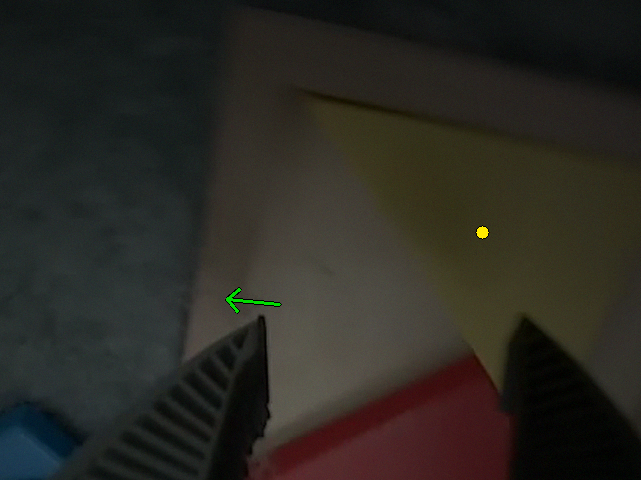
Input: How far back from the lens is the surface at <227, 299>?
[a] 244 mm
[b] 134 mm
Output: b
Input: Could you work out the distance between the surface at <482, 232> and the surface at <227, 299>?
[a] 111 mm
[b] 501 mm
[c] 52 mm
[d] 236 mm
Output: c
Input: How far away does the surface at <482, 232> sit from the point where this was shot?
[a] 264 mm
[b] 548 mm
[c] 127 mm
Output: c
